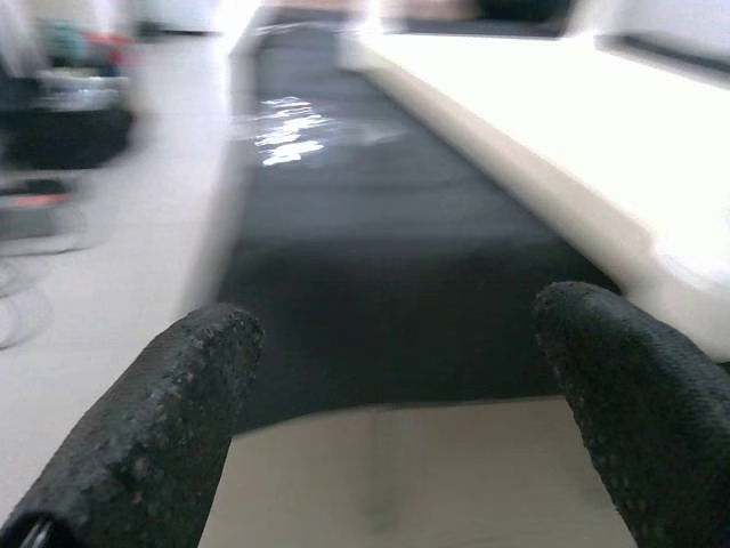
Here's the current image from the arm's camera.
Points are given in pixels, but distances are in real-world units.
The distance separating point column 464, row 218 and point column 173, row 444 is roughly 26.2 centimetres.
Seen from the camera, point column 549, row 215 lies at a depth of 31.2 centimetres.
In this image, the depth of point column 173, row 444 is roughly 6.3 centimetres.
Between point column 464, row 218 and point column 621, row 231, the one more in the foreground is point column 621, row 231.
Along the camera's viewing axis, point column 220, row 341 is 8.2 centimetres out.
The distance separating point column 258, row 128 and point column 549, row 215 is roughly 23.6 centimetres.
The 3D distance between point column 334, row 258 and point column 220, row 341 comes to 18.7 centimetres.
